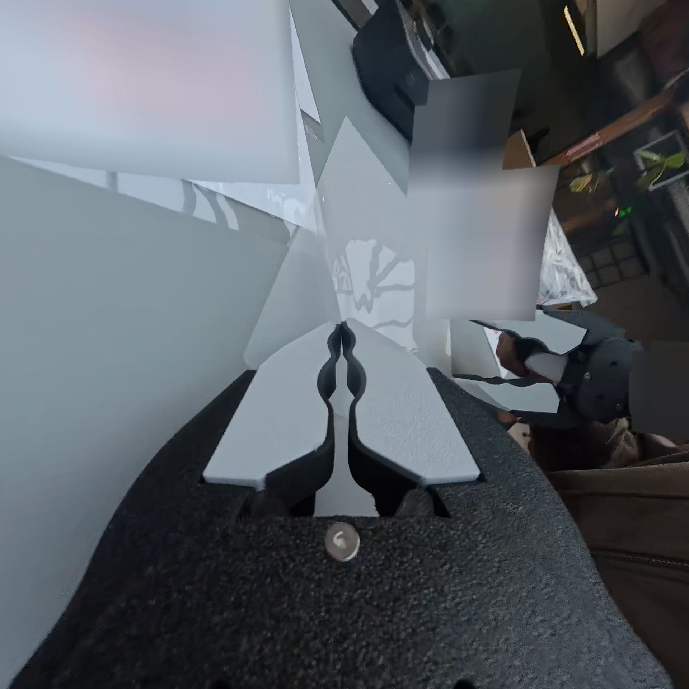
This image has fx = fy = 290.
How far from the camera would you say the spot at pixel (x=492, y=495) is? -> 2.4 in
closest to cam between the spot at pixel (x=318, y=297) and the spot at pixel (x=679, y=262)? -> the spot at pixel (x=318, y=297)
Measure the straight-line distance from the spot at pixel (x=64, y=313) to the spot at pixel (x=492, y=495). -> 5.5 in
